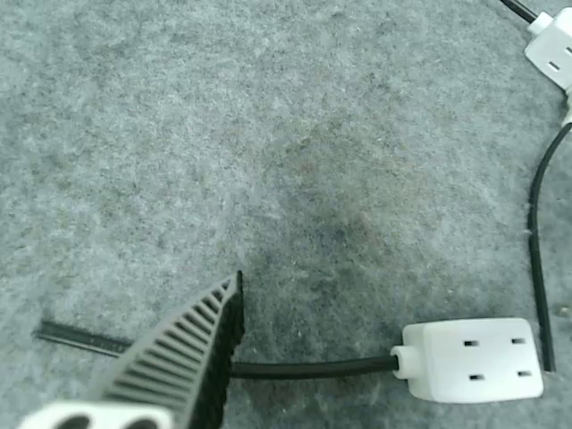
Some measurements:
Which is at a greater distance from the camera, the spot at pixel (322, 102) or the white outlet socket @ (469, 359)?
The spot at pixel (322, 102)
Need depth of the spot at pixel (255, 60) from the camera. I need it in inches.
7.5 in
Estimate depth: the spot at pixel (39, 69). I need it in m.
0.164 m
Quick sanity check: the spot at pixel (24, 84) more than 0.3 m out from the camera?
No
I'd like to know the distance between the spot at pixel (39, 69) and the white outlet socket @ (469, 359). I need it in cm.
20.3 cm
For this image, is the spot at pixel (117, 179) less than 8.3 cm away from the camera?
No
